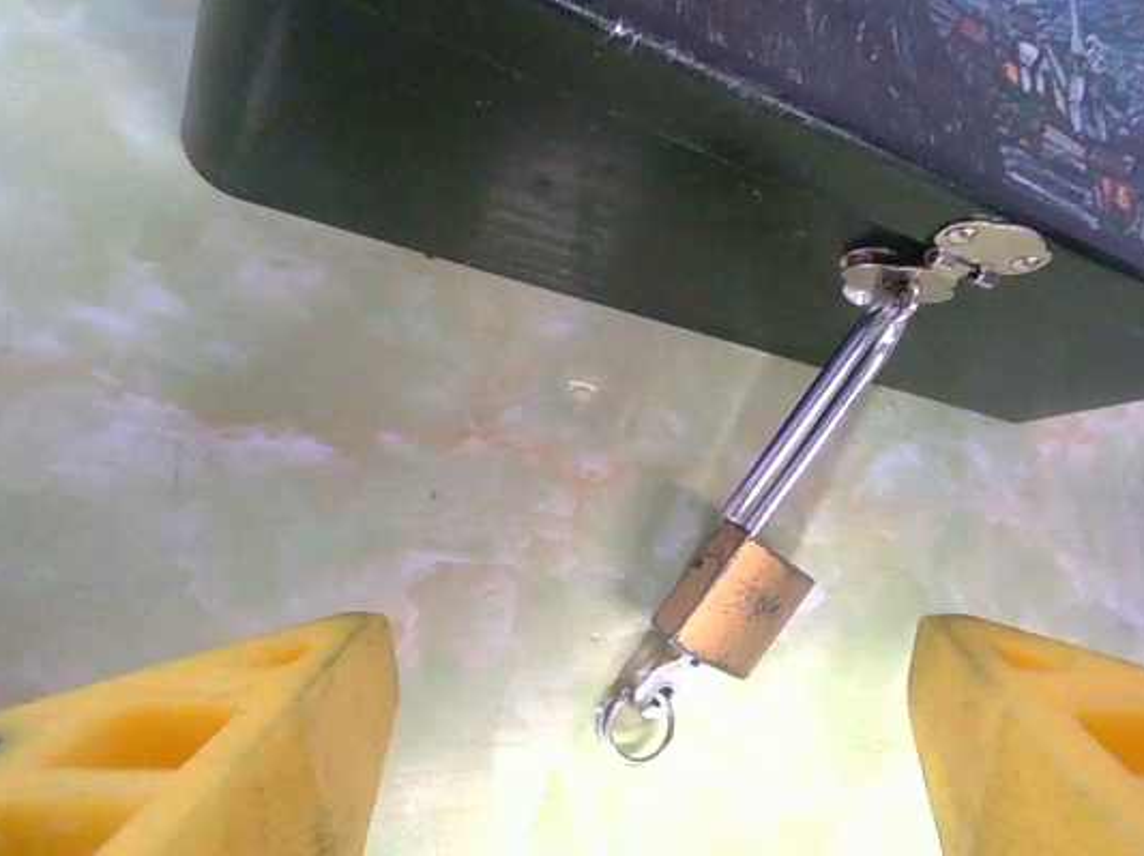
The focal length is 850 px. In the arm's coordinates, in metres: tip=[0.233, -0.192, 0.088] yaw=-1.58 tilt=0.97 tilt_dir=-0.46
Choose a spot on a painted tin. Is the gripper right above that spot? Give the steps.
Painted tin: at (599, 194)
Where the gripper would land: (434, 609)
Gap right in the picture ≈ 0.005 m
Gap up in the picture ≈ 0.066 m
Picture right, in the arm's axes = (cos(yaw), sin(yaw)) = (cos(-1.58), sin(-1.58)) = (-0.009, -1.000)
Picture up, in the arm's axes = (-sin(yaw), cos(yaw)) = (1.000, -0.009)
Move = gap right × picture right + gap up × picture up = 0.005 × (-0.009, -1.000) + 0.066 × (1.000, -0.009) = (0.066, -0.006) m
Goal = tip + move = (0.233, -0.192) + (0.066, -0.006) = (0.299, -0.198) m
Distance to move = √(0.066² + (-0.006)²) = 0.066 m
Lined up (within 0.02 m)? 0.066 ≥ 0.02, so no
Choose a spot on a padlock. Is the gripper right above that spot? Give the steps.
Padlock: at (741, 606)
Where the gripper would land: (434, 609)
Gap right in the picture ≈ 0.055 m
Gap up in the picture ≈ 0.002 m
Picture right, in the arm's axes = (cos(yaw), sin(yaw)) = (cos(-1.58), sin(-1.58)) = (-0.009, -1.000)
Picture up, in the arm's axes = (-sin(yaw), cos(yaw)) = (1.000, -0.009)
Move = gap right × picture right + gap up × picture up = 0.055 × (-0.009, -1.000) + 0.002 × (1.000, -0.009) = (0.002, -0.055) m
Goal = tip + move = (0.233, -0.192) + (0.002, -0.055) = (0.235, -0.247) m
Distance to move = √(0.002² + (-0.055)²) = 0.055 m
Lined up (within 0.02 m)? 0.055 ≥ 0.02, so no
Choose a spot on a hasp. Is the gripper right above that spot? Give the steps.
Hasp: at (943, 260)
Where the gripper would land: (434, 609)
Gap right in the picture ≈ 0.056 m
Gap up in the picture ≈ 0.057 m
Picture right, in the arm's axes = (cos(yaw), sin(yaw)) = (cos(-1.58), sin(-1.58)) = (-0.009, -1.000)
Picture up, in the arm's axes = (-sin(yaw), cos(yaw)) = (1.000, -0.009)
Move = gap right × picture right + gap up × picture up = 0.056 × (-0.009, -1.000) + 0.057 × (1.000, -0.009) = (0.056, -0.057) m
Goal = tip + move = (0.233, -0.192) + (0.056, -0.057) = (0.289, -0.249) m
Distance to move = √(0.056² + (-0.057)²) = 0.080 m
Lined up (within 0.02 m)? 0.080 ≥ 0.02, so no
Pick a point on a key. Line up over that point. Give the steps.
Key: at (642, 702)
Where the gripper would land: (434, 609)
Gap right in the picture ≈ 0.044 m
Gap up in the picture ≈ -0.017 m
Picture right, in the arm's axes = (cos(yaw), sin(yaw)) = (cos(-1.58), sin(-1.58)) = (-0.009, -1.000)
Picture up, in the arm's axes = (-sin(yaw), cos(yaw)) = (1.000, -0.009)
Move = gap right × picture right + gap up × picture up = 0.044 × (-0.009, -1.000) + (-0.017) × (1.000, -0.009) = (-0.017, -0.044) m
Goal = tip + move = (0.233, -0.192) + (-0.017, -0.044) = (0.216, -0.236) m
Distance to move = √((-0.017)² + (-0.044)²) = 0.047 m
Lined up before moving (within 0.02 m)? 0.047 ≥ 0.02, so no
